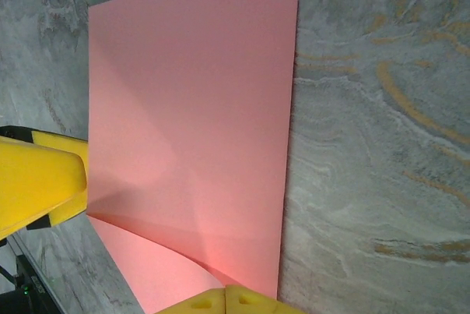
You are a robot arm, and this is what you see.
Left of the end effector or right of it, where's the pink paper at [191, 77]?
left
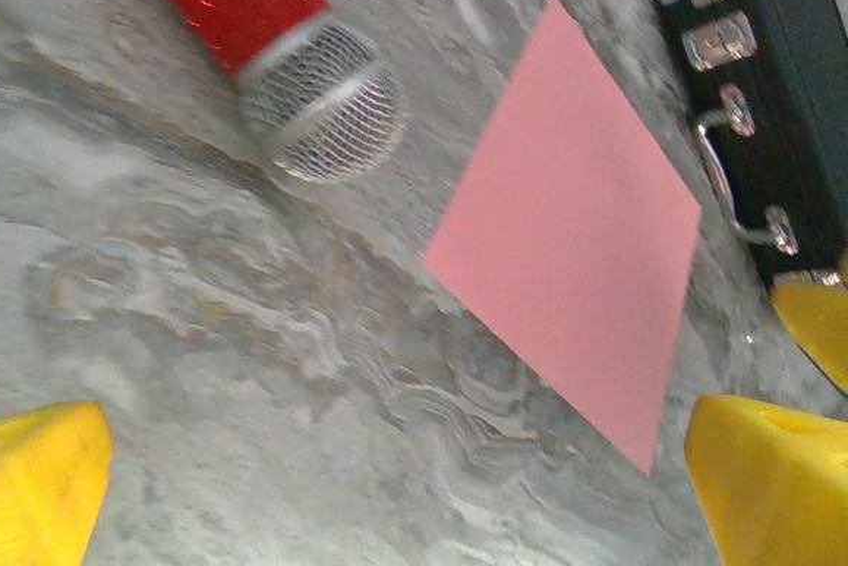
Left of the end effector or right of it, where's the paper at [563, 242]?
right
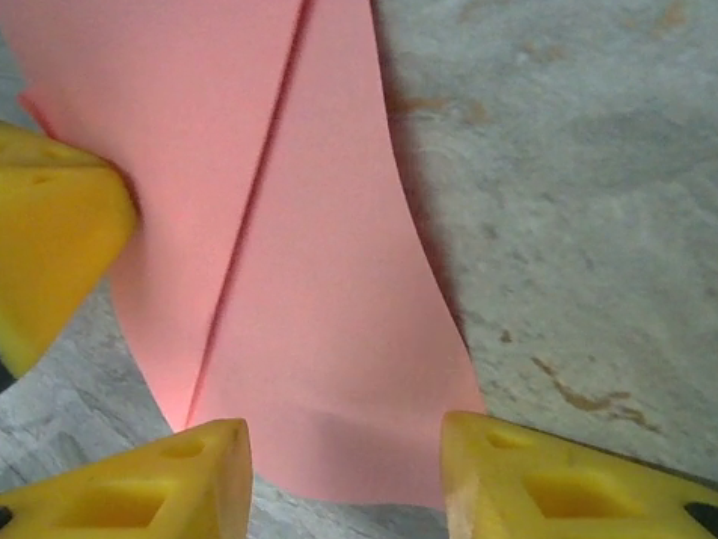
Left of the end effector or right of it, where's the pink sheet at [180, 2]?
left
